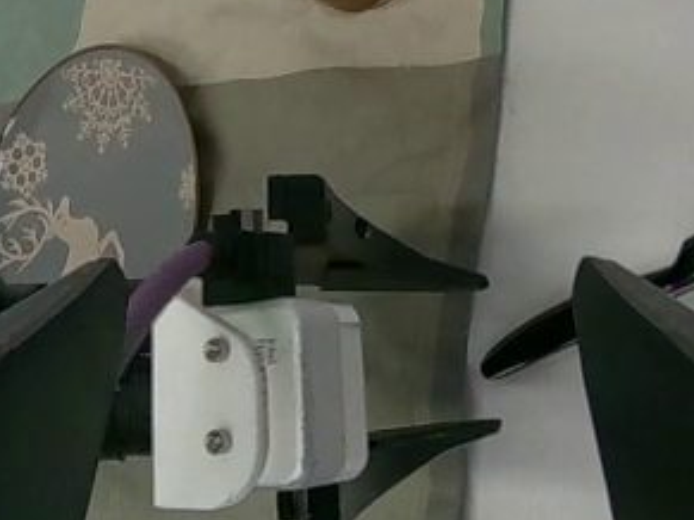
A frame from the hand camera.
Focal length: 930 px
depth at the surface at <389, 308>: 43 cm
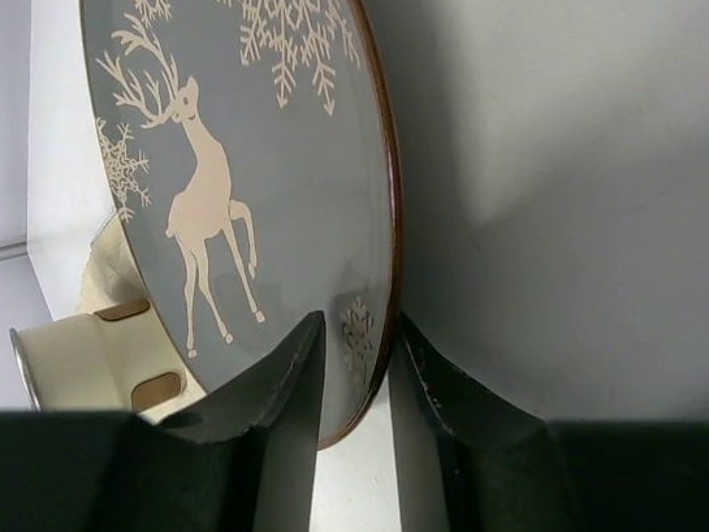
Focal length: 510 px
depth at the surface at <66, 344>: 28 cm
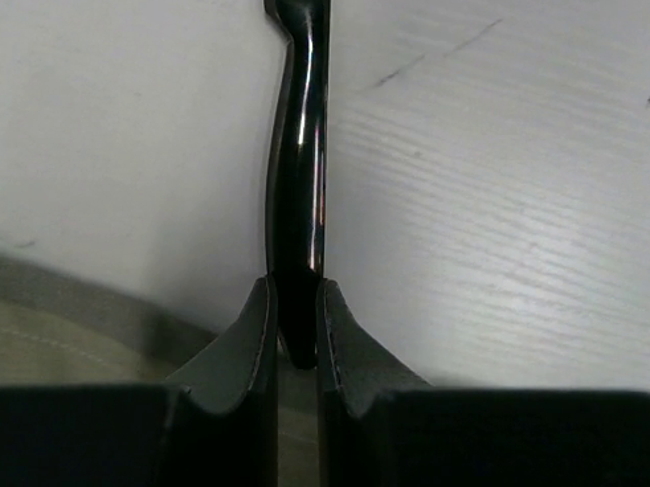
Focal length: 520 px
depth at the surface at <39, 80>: 15 cm
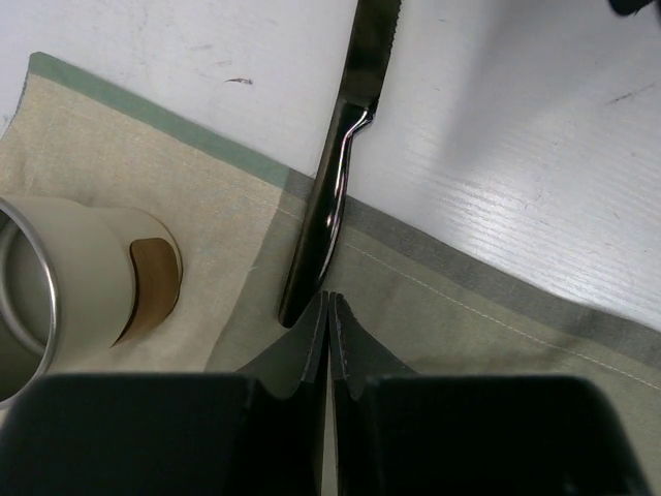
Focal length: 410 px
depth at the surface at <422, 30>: 18 cm
